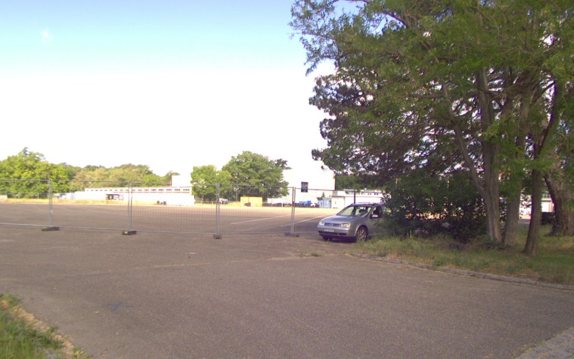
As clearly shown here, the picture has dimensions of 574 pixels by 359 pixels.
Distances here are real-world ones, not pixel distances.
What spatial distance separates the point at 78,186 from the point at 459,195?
44.7 feet

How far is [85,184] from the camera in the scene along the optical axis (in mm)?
16988

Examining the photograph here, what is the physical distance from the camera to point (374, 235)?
14.8 m

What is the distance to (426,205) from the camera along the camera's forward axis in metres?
13.3

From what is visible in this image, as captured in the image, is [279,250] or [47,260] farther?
[279,250]

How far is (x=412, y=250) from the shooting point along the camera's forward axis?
1205cm

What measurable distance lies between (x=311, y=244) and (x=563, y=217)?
450 inches

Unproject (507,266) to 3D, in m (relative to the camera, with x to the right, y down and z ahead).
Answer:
(4.80, 1.85, 10.05)

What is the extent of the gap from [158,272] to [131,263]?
49.0 inches

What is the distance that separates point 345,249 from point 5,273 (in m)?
9.16

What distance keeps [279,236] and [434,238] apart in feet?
19.8

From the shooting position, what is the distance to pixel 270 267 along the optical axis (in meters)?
9.65

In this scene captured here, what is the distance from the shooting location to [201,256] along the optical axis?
11.1 meters

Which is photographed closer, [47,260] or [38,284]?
[38,284]

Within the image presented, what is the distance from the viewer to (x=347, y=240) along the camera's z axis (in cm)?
1684

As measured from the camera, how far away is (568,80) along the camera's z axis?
25.6 ft

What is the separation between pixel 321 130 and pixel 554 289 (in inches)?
637

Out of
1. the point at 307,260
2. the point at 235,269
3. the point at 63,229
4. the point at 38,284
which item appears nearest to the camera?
the point at 38,284

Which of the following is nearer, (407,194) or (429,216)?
(407,194)

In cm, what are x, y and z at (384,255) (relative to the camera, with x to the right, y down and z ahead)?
(262, 197, 1219)

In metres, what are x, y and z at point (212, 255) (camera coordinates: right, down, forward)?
(-1.95, 1.90, 11.37)

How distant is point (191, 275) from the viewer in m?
8.25

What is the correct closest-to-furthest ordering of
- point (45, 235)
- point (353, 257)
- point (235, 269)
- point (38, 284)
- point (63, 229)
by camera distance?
1. point (38, 284)
2. point (235, 269)
3. point (353, 257)
4. point (45, 235)
5. point (63, 229)
